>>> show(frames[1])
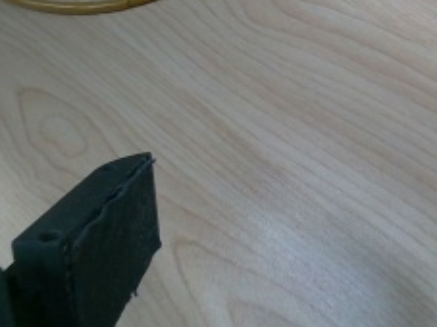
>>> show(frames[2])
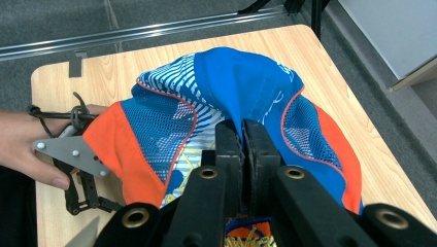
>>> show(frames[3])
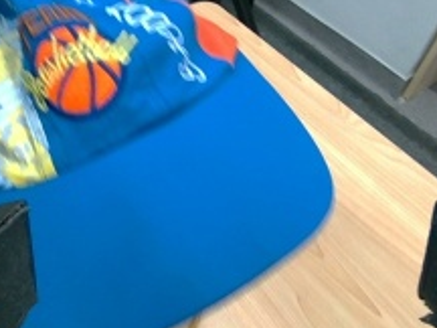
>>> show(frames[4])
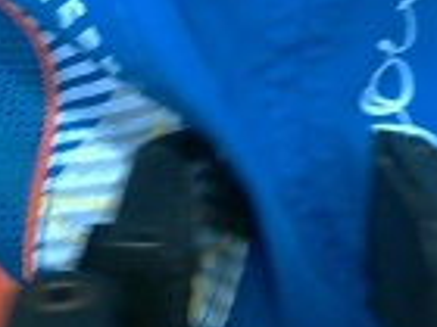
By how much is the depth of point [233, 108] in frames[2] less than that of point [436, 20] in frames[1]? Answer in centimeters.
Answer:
7.5 centimetres
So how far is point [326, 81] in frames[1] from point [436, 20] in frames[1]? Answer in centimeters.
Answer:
6.4 centimetres
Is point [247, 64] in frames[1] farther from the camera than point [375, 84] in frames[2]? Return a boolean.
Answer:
false
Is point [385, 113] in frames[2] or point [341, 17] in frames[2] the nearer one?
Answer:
point [385, 113] in frames[2]
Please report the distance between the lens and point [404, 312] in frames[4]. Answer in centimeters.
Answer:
8.3 centimetres
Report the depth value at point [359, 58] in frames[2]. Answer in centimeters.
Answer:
135.6 centimetres
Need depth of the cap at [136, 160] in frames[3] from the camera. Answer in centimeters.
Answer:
16.3 centimetres
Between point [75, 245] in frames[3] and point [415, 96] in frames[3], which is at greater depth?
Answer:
point [415, 96] in frames[3]
